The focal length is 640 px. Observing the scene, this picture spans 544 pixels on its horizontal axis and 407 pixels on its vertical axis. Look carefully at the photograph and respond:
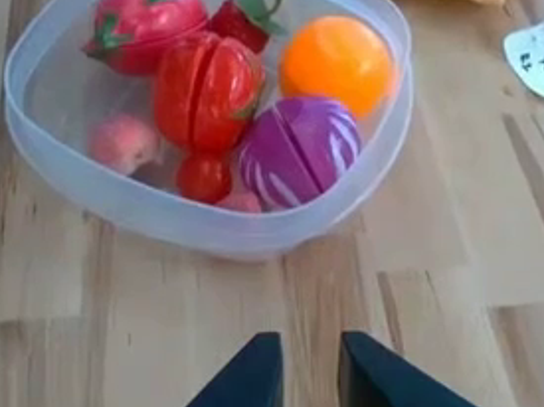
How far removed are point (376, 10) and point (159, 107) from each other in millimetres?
118

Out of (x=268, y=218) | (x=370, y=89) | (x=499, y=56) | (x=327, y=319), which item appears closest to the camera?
(x=268, y=218)

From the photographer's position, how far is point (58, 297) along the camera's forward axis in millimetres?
275

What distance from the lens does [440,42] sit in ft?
1.30

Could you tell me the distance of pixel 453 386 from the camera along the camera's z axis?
0.27 m

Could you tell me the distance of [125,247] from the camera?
0.29 metres

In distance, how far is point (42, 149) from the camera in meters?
0.28

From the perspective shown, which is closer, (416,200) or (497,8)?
(416,200)

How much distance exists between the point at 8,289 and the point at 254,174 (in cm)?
11.9

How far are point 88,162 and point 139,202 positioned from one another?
2.7cm

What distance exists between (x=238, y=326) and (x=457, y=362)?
0.316ft

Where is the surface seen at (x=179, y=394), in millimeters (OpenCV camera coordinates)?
(-38, 78, 255)

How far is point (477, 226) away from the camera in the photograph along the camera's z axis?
318 mm

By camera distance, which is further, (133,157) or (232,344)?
(133,157)

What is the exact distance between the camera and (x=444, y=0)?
41.8cm

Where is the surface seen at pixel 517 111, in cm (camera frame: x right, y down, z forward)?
(13.7, -5.1, 36.7)

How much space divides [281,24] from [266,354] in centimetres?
27.1

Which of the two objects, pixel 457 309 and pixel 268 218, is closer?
pixel 268 218

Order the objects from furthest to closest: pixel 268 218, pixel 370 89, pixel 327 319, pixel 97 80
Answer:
pixel 97 80 > pixel 370 89 > pixel 327 319 > pixel 268 218

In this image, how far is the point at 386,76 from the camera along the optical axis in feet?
1.02

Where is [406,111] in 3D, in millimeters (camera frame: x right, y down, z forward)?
(65, -44, 316)

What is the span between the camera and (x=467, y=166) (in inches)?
13.39

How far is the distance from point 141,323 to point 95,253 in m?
0.04
